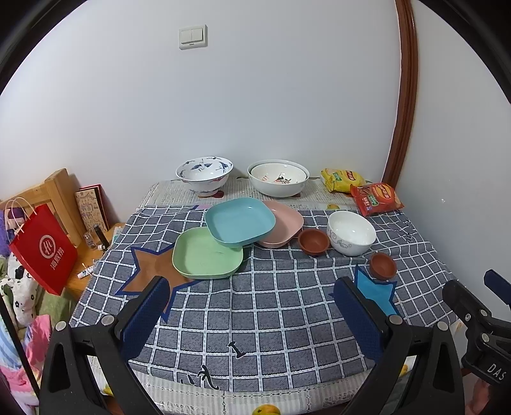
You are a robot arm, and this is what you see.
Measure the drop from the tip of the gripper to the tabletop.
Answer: 209 mm
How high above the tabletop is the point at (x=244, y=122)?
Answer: 197 mm
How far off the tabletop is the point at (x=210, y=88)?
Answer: 323 mm
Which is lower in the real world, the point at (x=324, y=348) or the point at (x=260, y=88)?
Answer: the point at (x=324, y=348)
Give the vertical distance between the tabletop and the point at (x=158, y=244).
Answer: 18 mm
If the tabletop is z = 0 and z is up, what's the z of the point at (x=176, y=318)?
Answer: 0 mm
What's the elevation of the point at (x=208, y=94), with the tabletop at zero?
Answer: 302 mm
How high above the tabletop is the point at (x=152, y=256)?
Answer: 17 mm
